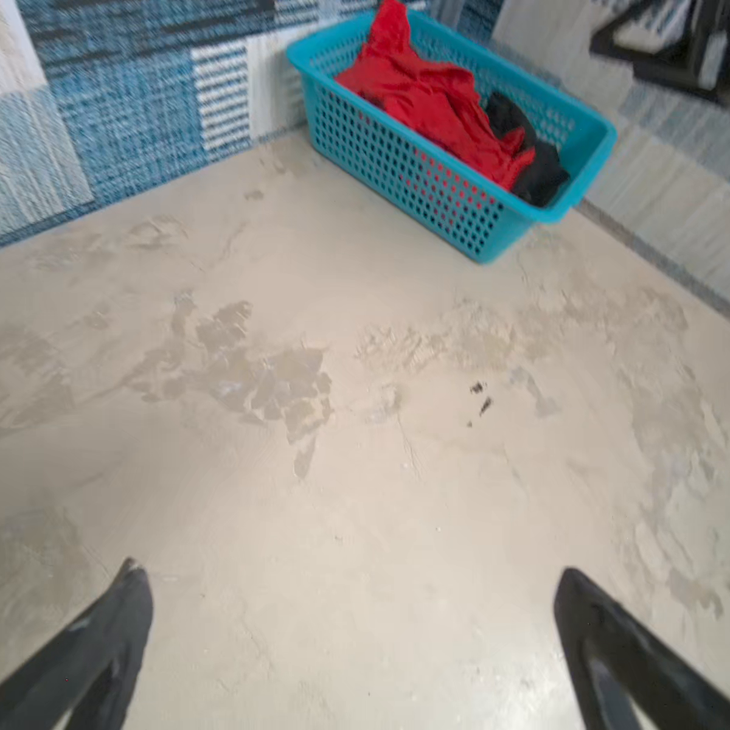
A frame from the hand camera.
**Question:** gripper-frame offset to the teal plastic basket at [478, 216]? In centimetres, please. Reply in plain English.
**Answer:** Your fingertips get to the teal plastic basket if you move the hand 14.0cm right, 1.4cm up and 38.5cm forward.

